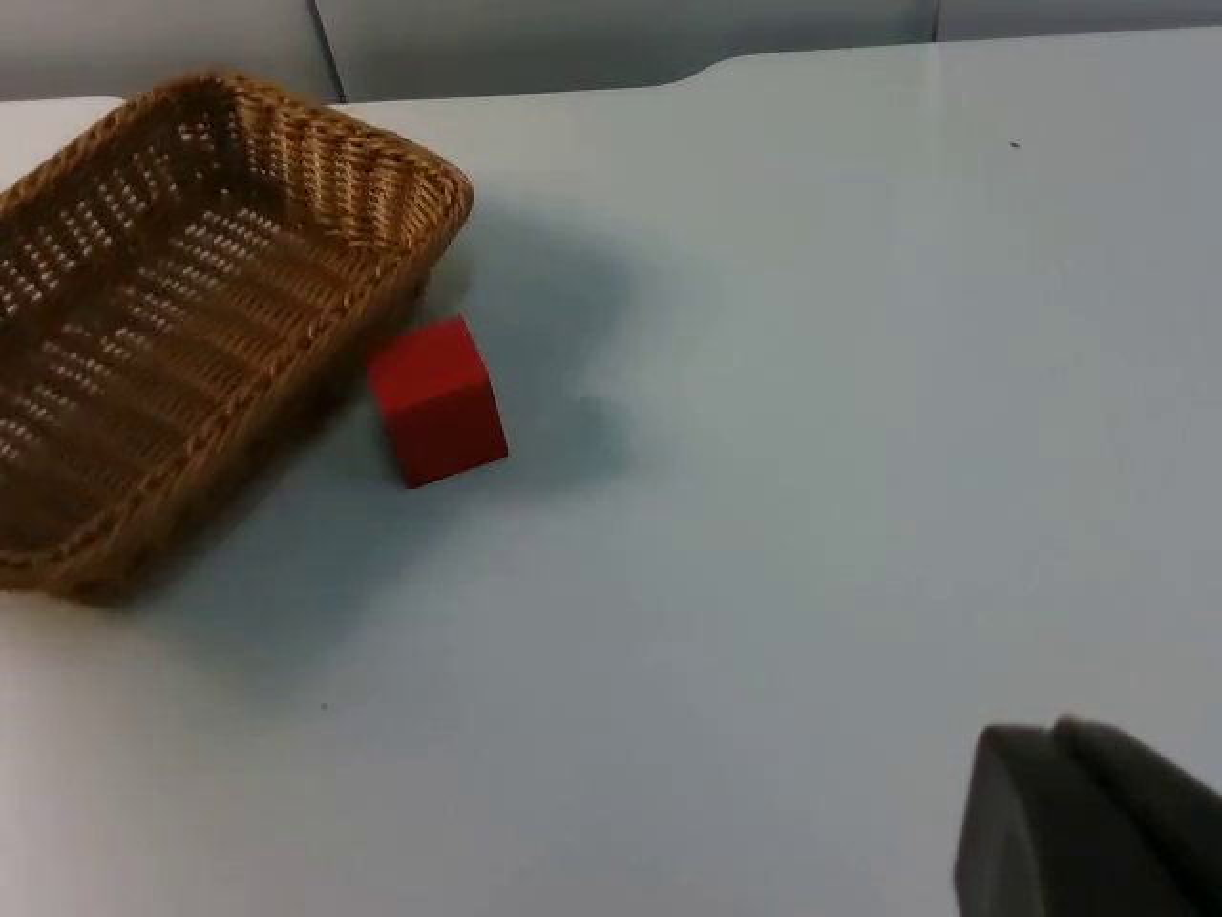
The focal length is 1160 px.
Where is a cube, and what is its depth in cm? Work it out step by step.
Position in the image: (436, 404)
Edge pixels: (412, 331), (459, 473)
Span in pixels = sqrt((459 - 412)^2 + (473 - 331)^2) = 150 px
Real span: about 6.6 cm
Depth = focal length * real span / span in pixels = 1160 * 6.6 / 150 = 51.0 cm
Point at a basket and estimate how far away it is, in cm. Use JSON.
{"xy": [342, 136], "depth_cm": 59.4}
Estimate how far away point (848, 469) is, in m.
0.505
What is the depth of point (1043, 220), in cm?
60.3
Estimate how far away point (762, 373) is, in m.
0.551
